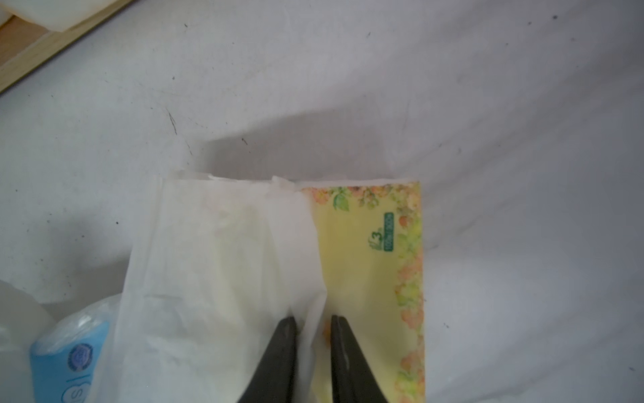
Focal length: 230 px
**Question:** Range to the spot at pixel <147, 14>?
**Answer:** About 14.5 cm.

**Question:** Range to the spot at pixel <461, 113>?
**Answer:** About 12.9 cm.

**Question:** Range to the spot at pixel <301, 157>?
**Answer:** About 14.0 cm.

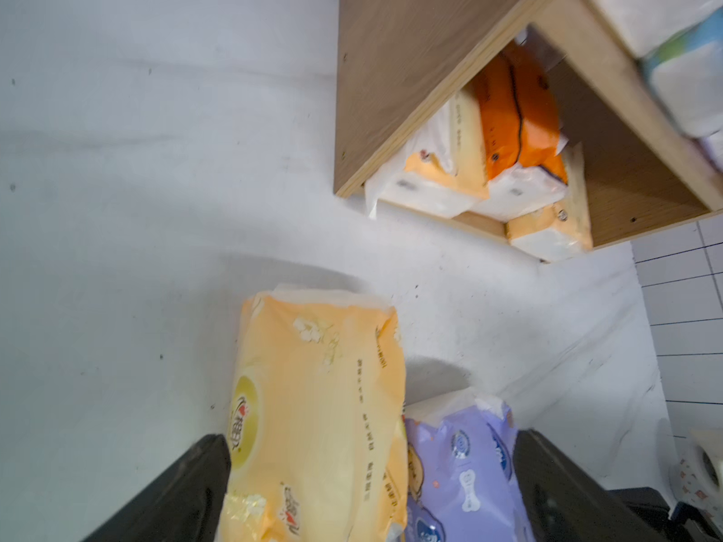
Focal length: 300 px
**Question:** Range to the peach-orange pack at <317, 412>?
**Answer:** About 15.0 cm.

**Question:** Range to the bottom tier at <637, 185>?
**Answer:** About 33.0 cm.

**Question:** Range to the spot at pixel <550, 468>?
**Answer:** About 7.6 cm.

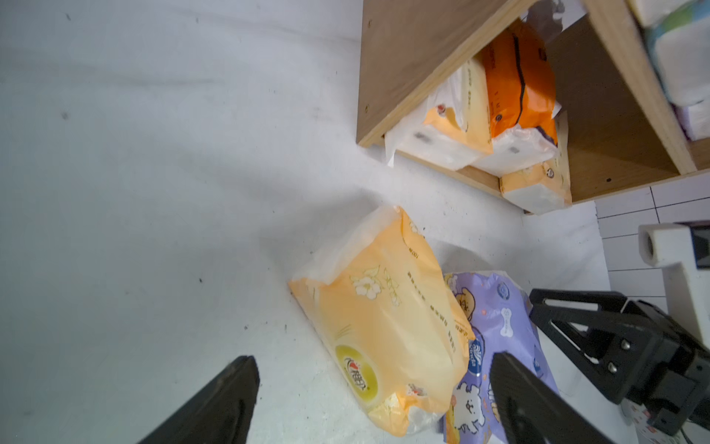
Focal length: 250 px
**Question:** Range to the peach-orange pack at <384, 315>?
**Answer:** About 14.3 cm.

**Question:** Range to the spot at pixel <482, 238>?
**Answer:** About 31.3 cm.

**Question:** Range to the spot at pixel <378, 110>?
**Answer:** About 20.7 cm.

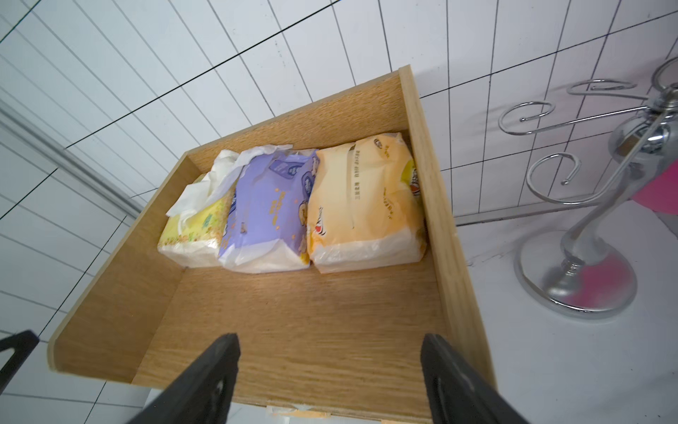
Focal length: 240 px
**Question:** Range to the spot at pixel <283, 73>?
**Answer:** About 39.0 cm.

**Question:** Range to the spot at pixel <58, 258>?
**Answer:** About 53.3 cm.

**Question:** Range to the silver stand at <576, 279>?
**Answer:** About 39.4 cm.

